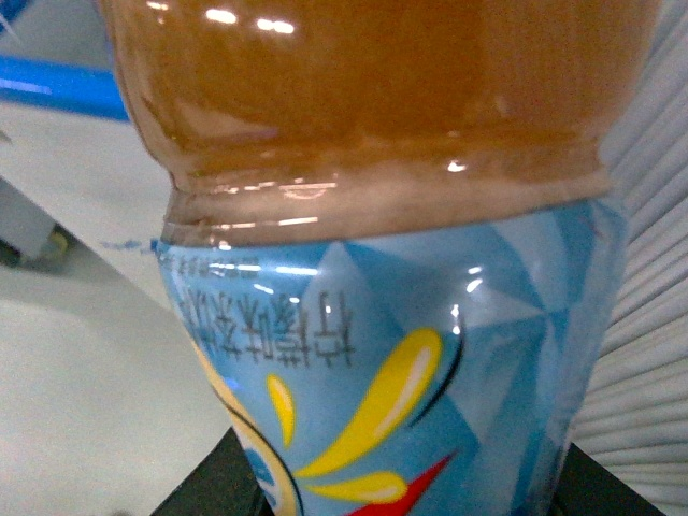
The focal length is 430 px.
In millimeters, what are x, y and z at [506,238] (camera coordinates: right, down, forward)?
(25, -4, 65)

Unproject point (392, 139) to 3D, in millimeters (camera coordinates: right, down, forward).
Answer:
(7, -19, 66)

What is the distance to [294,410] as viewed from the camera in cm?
6.0

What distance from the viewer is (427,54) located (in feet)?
0.199

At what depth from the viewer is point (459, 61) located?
6.3cm

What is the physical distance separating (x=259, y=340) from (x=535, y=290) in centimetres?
4.3

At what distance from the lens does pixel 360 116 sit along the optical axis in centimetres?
6.3

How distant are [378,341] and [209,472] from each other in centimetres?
3.5

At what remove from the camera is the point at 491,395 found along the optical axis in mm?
61

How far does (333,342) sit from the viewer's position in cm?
5.7

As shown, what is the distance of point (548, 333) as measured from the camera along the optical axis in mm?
67

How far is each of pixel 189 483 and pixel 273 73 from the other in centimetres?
6.3

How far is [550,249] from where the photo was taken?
7.3 cm

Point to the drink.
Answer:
(387, 215)
